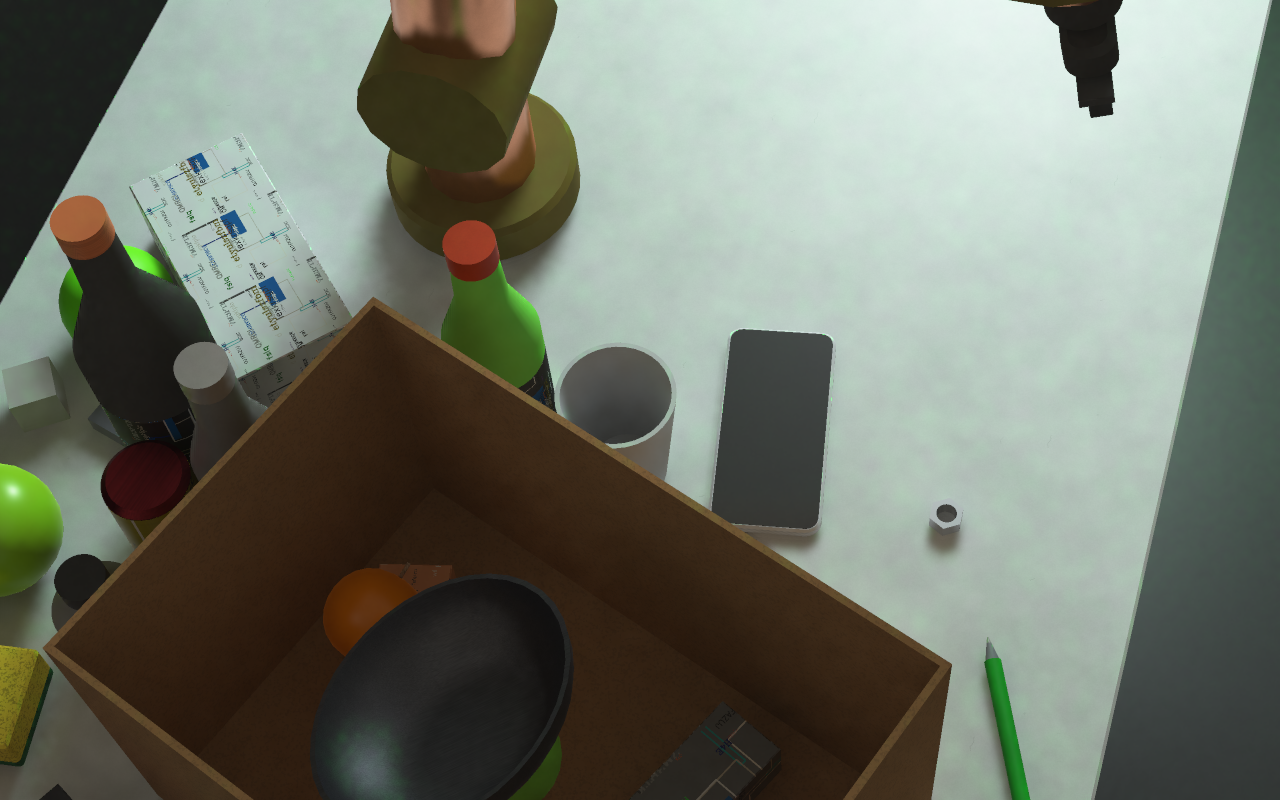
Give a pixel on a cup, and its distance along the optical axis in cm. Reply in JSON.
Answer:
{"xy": [622, 401], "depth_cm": 132.4}

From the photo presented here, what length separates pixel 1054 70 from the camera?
4.866 feet

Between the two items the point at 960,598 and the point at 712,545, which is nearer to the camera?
the point at 712,545

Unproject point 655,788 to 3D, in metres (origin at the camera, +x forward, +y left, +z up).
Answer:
(1.193, -0.009, -0.223)

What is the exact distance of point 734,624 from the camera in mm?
1171

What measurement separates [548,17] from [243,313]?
0.28 meters

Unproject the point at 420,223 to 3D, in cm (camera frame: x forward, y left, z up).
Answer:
(141.4, 14.9, 12.0)

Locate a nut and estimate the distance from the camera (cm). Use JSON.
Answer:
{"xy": [949, 508], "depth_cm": 130.8}

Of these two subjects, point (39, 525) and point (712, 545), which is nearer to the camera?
point (712, 545)

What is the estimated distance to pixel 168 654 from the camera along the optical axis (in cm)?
116.7

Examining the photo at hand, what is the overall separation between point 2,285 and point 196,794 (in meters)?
0.68

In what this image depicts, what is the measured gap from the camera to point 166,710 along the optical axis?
1.20 meters

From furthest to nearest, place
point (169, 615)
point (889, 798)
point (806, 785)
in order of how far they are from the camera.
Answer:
point (806, 785) > point (169, 615) > point (889, 798)

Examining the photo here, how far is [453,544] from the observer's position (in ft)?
4.33

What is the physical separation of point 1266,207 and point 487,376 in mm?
1334

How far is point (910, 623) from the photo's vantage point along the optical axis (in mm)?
1276

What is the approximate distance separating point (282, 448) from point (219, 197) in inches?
12.00

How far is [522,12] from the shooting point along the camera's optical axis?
4.334 feet

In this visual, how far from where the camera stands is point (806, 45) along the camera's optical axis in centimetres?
151.0
